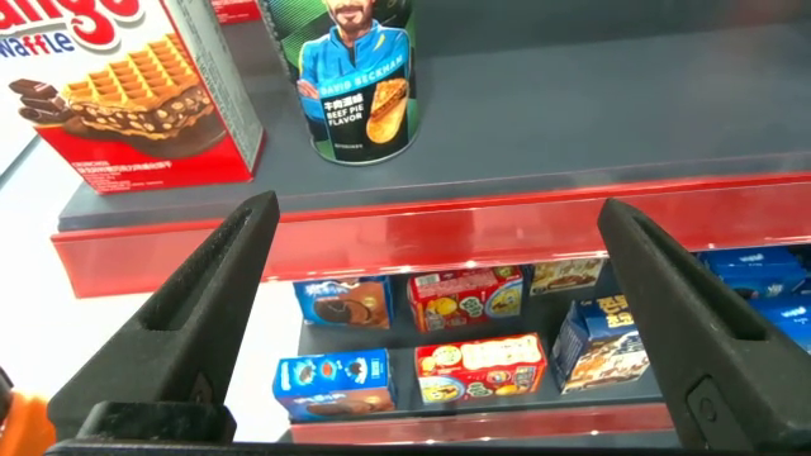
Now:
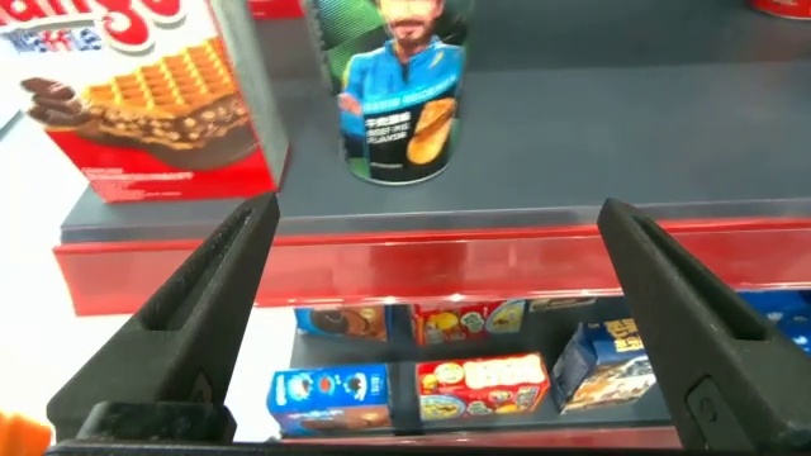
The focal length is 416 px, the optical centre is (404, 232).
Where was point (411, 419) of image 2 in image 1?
[412, 402]
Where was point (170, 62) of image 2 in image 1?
[136, 58]
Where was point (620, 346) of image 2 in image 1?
[612, 322]
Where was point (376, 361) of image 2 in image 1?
[378, 347]
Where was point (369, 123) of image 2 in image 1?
[327, 106]
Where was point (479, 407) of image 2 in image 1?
[479, 388]
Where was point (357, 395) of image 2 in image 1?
[358, 379]
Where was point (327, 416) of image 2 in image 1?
[331, 400]
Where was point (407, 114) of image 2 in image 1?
[359, 96]
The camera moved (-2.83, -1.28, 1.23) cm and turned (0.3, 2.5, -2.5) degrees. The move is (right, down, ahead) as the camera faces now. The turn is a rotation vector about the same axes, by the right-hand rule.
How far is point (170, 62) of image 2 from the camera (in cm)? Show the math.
Match in image 1: (136, 58)
Lens distortion: small
Without the rotation = (136, 58) rotated by (-0.3, -2.5, 2.5) degrees = (118, 43)
Disparity in x = 118 - 170 = -52 px
Pixels from centre = 118 - 404 = -286 px
Depth = (focal length * move right - pixels from centre * move ahead) / disparity = (416 * (-2.83) - (-286) * 1.23) / (-52) = (-1177.28 - (-351.78)) / (-52) = -825.5 / (-52) = 15.9 cm
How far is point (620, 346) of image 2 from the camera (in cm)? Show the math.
Match in image 1: (612, 322)
Lens distortion: small
Without the rotation = (612, 322) rotated by (-0.3, -2.5, 2.5) degrees = (586, 331)
Disparity in x = 586 - 620 = -34 px
Pixels from centre = 586 - 404 = 182 px
Depth = (focal length * move right - pixels from centre * move ahead) / disparity = (416 * (-2.83) - 182 * 1.23) / (-34) = (-1177.28 - 223.86) / (-34) = -1401.14 / (-34) = 41.2 cm
